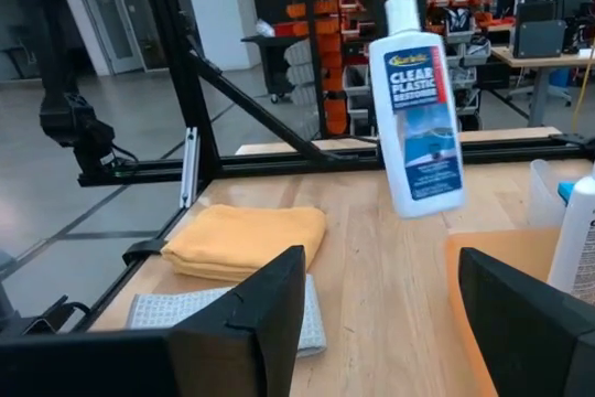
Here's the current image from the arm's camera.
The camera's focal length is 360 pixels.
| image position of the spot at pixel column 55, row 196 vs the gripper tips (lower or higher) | higher |
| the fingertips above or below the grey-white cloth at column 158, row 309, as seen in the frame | above |
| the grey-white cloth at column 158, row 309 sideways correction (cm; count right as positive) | -21.3 |
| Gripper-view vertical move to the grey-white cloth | down |
